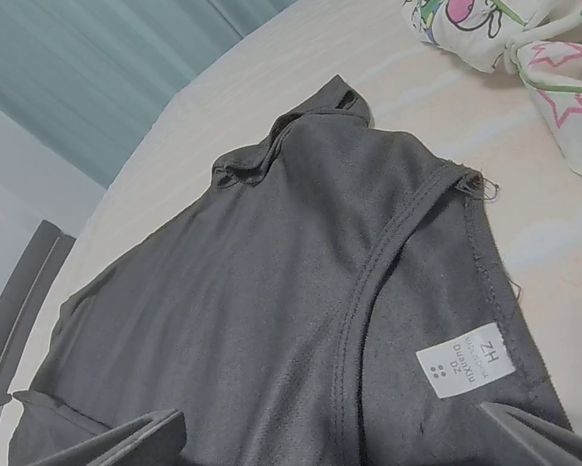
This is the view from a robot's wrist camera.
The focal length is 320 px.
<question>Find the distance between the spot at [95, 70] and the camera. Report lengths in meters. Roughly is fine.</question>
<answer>1.63 meters.</answer>
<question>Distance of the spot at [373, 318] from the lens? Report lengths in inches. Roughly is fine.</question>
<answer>5 inches.</answer>
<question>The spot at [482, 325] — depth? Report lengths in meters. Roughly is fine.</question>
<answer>0.10 meters.</answer>
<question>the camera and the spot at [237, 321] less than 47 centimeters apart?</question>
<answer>Yes.</answer>
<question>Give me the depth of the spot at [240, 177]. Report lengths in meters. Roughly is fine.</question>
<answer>0.29 meters.</answer>
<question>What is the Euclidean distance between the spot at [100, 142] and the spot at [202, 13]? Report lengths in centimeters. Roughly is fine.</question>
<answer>123 centimeters.</answer>
